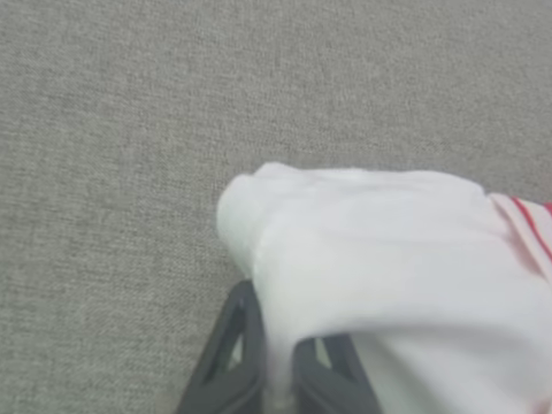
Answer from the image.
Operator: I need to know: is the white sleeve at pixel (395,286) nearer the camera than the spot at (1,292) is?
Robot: Yes.
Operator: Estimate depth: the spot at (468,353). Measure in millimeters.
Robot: 94 millimeters.
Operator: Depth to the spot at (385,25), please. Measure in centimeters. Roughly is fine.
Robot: 26 centimeters.
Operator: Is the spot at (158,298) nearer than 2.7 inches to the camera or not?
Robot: No.
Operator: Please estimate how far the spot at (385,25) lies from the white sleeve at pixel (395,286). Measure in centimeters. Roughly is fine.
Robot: 20 centimeters.
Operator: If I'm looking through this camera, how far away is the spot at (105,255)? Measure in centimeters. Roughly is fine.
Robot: 15 centimeters.
